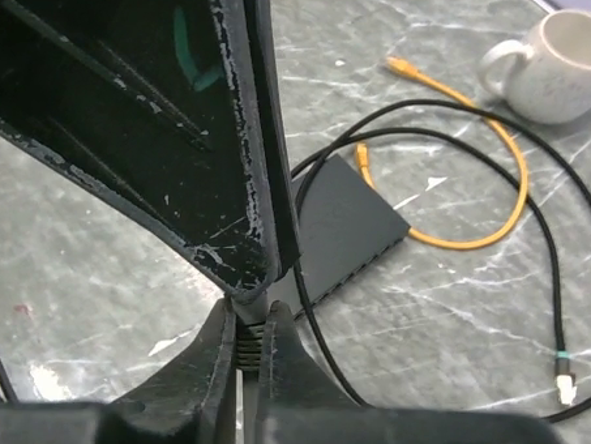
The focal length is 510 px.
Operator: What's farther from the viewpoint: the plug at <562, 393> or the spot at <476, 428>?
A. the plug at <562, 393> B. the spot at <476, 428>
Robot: A. the plug at <562, 393>
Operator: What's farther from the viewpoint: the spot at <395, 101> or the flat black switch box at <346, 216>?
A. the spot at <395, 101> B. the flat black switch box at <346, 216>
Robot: A. the spot at <395, 101>
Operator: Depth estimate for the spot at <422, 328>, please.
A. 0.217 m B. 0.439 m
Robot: B. 0.439 m
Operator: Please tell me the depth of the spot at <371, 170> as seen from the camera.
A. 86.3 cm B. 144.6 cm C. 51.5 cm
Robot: C. 51.5 cm
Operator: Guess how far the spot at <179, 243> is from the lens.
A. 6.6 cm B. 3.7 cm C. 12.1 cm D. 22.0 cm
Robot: C. 12.1 cm
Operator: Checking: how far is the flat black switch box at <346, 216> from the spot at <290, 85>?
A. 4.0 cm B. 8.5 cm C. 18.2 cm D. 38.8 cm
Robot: C. 18.2 cm
